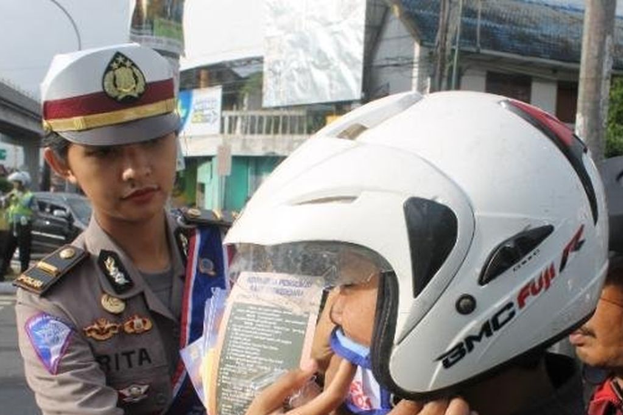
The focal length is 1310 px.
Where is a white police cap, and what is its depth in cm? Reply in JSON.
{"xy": [109, 95], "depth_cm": 225.6}
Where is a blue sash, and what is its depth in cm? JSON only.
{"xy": [191, 328], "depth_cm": 226.2}
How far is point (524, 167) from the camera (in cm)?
178.3
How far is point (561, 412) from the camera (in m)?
1.767
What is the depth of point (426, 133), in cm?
179.2
